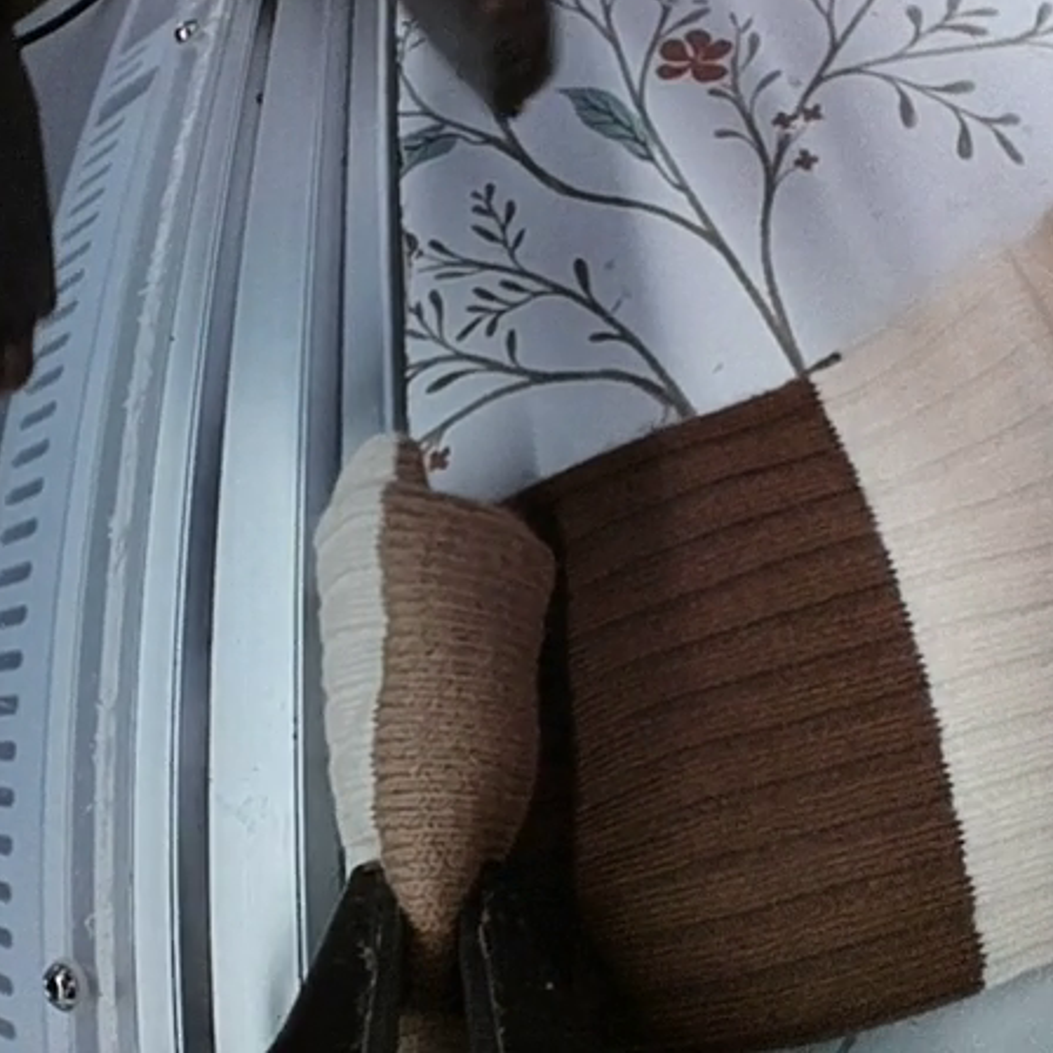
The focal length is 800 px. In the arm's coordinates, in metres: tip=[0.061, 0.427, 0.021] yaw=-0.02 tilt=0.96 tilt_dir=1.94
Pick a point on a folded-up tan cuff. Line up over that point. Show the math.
Folded-up tan cuff: at (431, 654)
Going straight down, the gripper lands at: (472, 885)
Error right in the image ≈ 0.008 m (measured parallel to the ground, though from here the point appears left of the landing spot)
Error up in the image ≈ 0.028 m
Image right, in the arm's axes = (cos(yaw), sin(yaw)) = (cos(-0.02), sin(-0.02)) = (1.000, -0.020)
Image up, in the arm's axes = (-sin(yaw), cos(yaw)) = (0.020, 1.000)
Move = error right · image right + error up · image up = 0.008 · (1.000, -0.020) + 0.028 · (0.020, 1.000) = (0.009, 0.028) m
New position = tip + move = (0.061, 0.427) + (0.009, 0.028) = (0.070, 0.455) m
Distance to move = √(0.009² + 0.028²) = 0.029 m
Lined up before moving (within 0.02 m)? 0.029 ≥ 0.02, so no
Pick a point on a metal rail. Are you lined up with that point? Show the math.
Metal rail: at (210, 511)
Going straight down, the gripper lands at: (472, 885)
Error right in the image ≈ -0.055 m
Error up in the image ≈ 0.068 m
Image right, in the arm's axes = (cos(yaw), sin(yaw)) = (cos(-0.02), sin(-0.02)) = (1.000, -0.020)
Image up, in the arm's axes = (-sin(yaw), cos(yaw)) = (0.020, 1.000)
Move = error right · image right + error up · image up = -0.055 · (1.000, -0.020) + 0.068 · (0.020, 1.000) = (-0.054, 0.069) m
New position = tip + move = (0.061, 0.427) + (-0.054, 0.069) = (0.007, 0.496) m
Distance to move = √((-0.054)² + 0.069²) = 0.088 m
Lined up (within 0.02 m)? 0.088 ≥ 0.02, so no
